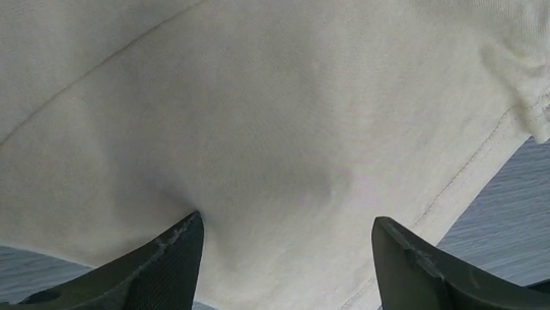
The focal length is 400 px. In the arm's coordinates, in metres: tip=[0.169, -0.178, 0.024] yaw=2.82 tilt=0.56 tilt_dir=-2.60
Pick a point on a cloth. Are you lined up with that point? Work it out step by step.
Cloth: at (296, 86)
Where the gripper would land: (276, 205)
Offset right in the picture ≈ 0.008 m
Offset up in the picture ≈ 0.048 m
Picture right, in the arm's axes = (cos(yaw), sin(yaw)) = (cos(2.82), sin(2.82)) = (-0.949, 0.316)
Picture up, in the arm's axes = (-sin(yaw), cos(yaw)) = (-0.316, -0.949)
Move = offset right × picture right + offset up × picture up = 0.008 × (-0.949, 0.316) + 0.048 × (-0.316, -0.949) = (-0.023, -0.043) m
Target = tip + move = (0.169, -0.178) + (-0.023, -0.043) = (0.146, -0.221) m
Length of the move = √((-0.023)² + (-0.043)²) = 0.049 m
Lined up (within 0.02 m)? 0.049 ≥ 0.02, so no
